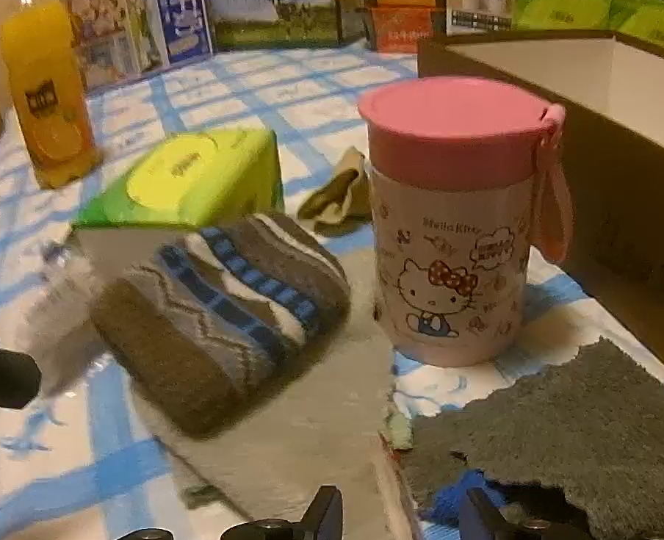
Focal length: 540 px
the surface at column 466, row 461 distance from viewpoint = 24 centimetres
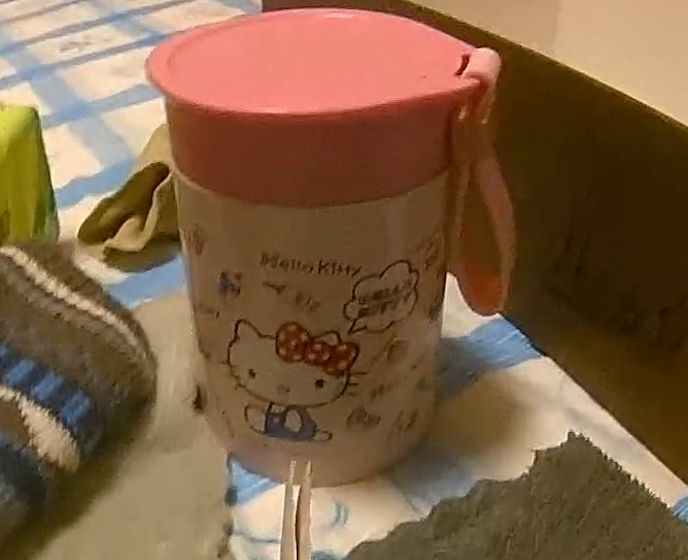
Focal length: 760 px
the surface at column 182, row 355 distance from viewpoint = 29 centimetres
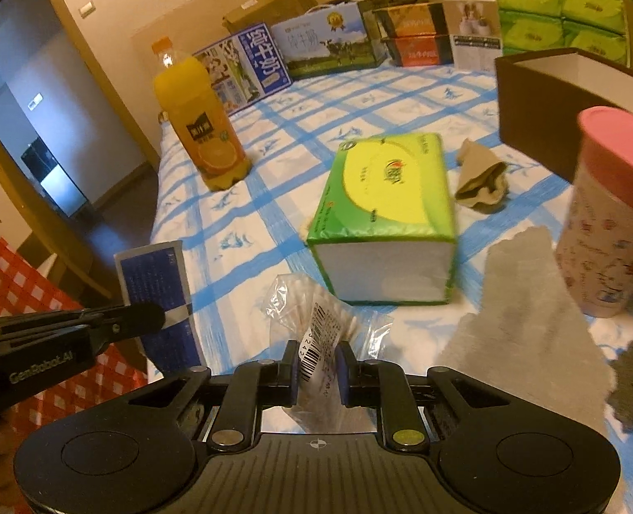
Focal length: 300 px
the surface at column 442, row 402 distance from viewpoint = 7 centimetres
